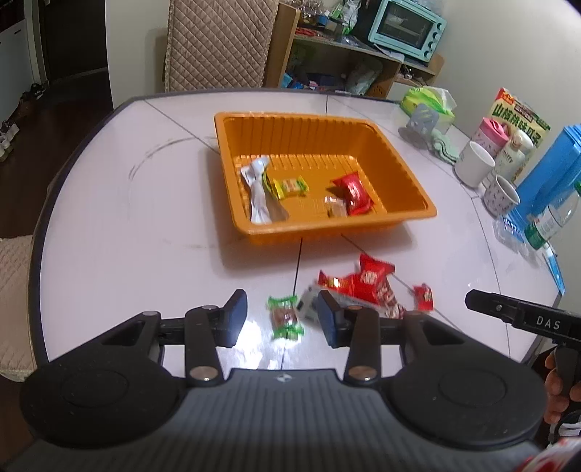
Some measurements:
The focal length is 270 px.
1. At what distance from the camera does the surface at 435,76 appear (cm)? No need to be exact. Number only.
116
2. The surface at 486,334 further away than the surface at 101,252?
yes
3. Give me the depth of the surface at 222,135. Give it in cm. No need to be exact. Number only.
33
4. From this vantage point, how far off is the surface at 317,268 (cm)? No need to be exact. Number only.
32
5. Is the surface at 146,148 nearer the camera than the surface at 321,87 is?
yes
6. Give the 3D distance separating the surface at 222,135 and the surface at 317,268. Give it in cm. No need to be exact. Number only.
20
